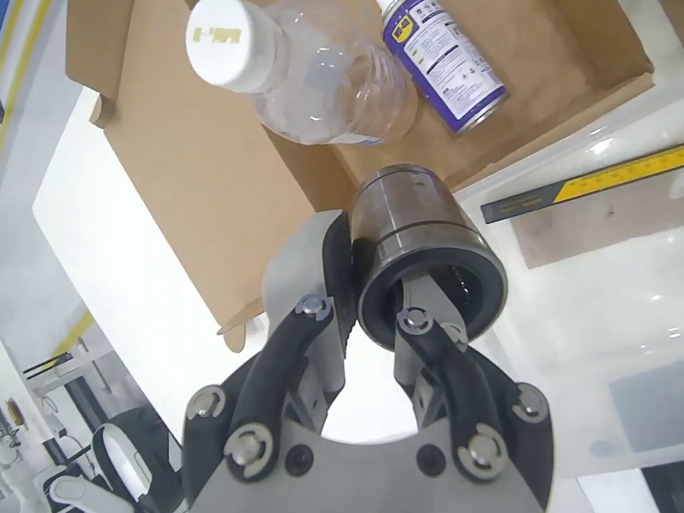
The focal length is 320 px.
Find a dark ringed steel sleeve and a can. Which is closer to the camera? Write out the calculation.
Dark ringed steel sleeve: pixel (409, 218), depth ≈ 11.9 cm
Can: pixel (444, 64), depth ≈ 20.0 cm
Comparison: 11.9 < 20.0
Closer to the camera: dark ringed steel sleeve
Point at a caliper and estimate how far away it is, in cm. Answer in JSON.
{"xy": [641, 167], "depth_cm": 20.4}
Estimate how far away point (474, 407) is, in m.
0.068
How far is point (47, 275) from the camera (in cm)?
237.6
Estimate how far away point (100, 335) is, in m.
2.155
